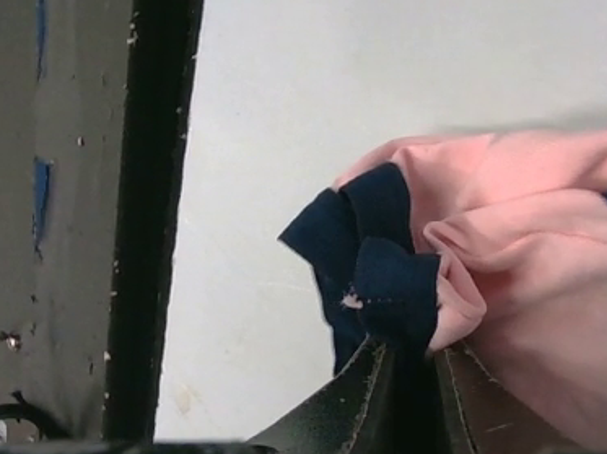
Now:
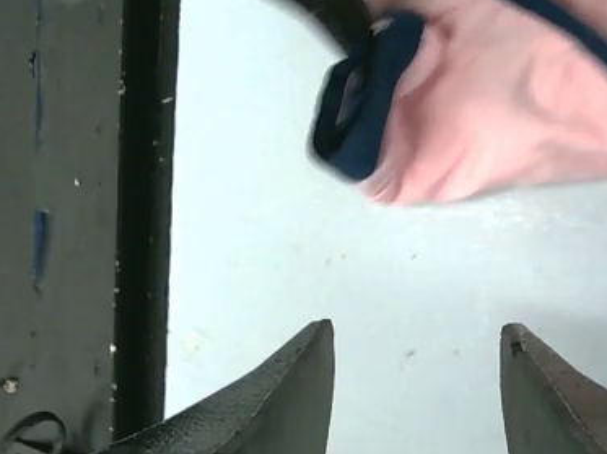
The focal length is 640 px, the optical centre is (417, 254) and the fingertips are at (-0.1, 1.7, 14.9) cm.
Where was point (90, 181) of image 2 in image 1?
[93, 146]
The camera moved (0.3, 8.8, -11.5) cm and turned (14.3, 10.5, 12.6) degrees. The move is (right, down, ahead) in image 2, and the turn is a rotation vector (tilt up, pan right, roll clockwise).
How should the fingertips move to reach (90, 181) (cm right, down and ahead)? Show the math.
Same point in image 1: (93, 146)
Lens distortion: small
Without the rotation = (93, 146) rotated by (-14.3, -10.5, -12.6) degrees = (-72, 399)
Parallax in y = 399 - 181 = 218 px
Pixels from centre = 399 - 254 = 145 px
Depth = (focal length · move down - pixels from centre · move ahead) / parallax = (640 · 8.8 - 145 · (-11.5)) / 218 = (5632 - (-1667.5)) / 218 = 7299.5 / 218 = 33.5 cm
Right of the camera ≈ -17.3 cm
Down from the camera ≈ -3.8 cm
Offset = (right, down, depth) - fingertips = (-17.3, -3.8, 33.5) - (-0.1, 1.7, 14.9) = (-17.2, -5.5, 18.6) cm
Is that point where the fingertips would close? no
